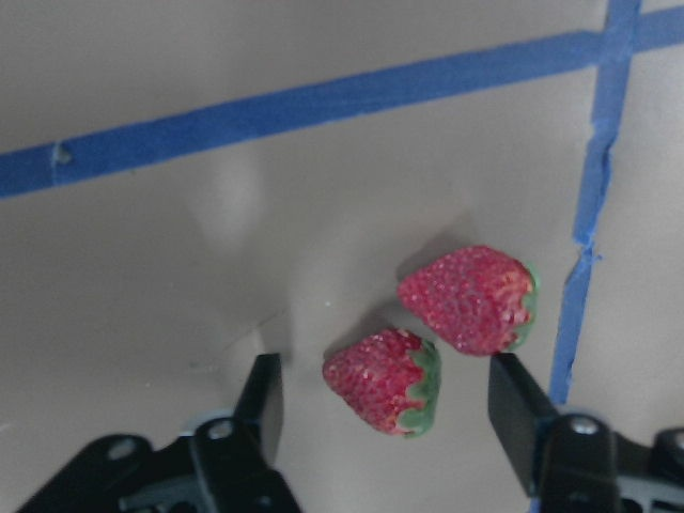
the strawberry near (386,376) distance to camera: 14 cm
